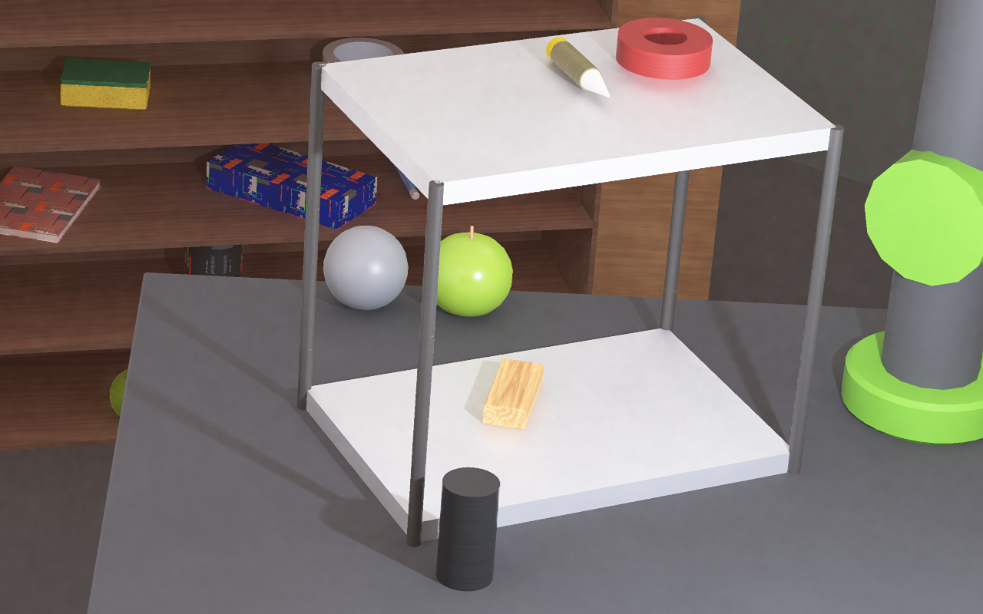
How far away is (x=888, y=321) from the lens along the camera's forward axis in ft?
7.97

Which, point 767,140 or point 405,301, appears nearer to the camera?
point 767,140

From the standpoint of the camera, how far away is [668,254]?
248.2 centimetres

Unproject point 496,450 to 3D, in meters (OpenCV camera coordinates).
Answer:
(0.004, 0.104, 2.327)

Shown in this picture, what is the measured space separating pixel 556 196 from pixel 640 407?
1.79m

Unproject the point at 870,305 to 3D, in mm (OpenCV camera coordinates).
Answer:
(540, -3, 4579)

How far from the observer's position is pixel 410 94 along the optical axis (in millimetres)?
2236

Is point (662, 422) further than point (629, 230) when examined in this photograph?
No

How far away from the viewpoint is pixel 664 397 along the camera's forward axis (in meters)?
2.41

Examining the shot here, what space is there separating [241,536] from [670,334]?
17.22 inches

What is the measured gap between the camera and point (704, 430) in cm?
237.4

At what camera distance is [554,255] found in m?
4.30

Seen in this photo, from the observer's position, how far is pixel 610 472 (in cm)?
231.0

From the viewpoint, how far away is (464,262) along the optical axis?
2.51 m

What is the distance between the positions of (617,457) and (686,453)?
5.2 centimetres

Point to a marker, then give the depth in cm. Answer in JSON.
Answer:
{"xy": [576, 66], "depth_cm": 226.0}

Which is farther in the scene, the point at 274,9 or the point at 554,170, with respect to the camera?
the point at 274,9

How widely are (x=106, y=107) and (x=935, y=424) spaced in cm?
181.6
